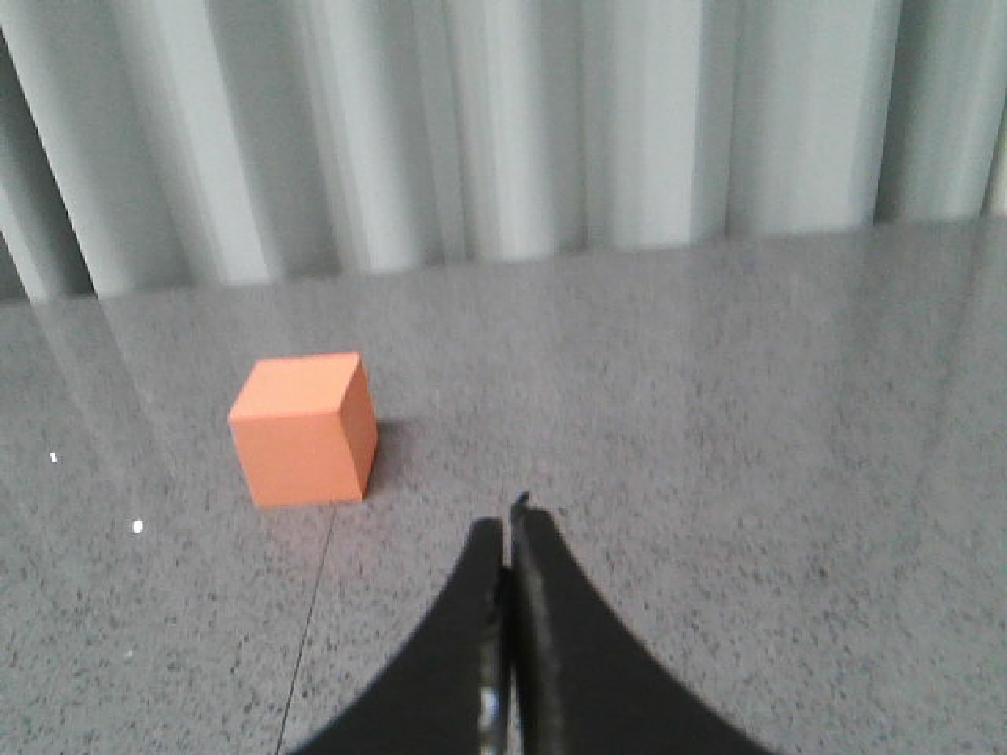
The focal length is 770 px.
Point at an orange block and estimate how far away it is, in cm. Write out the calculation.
Position in the image: (307, 428)
Edges: (297, 357), (309, 503)
Span in pixels = sqrt((309 - 297)^2 + (503 - 357)^2) = 146 px
True span: about 8.4 cm
Distance from the camera = focal length * true span / span in pixels = 770 * 8.4 / 146 = 44.3 cm
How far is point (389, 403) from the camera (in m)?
0.519
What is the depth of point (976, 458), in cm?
42.0
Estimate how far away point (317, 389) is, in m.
0.424
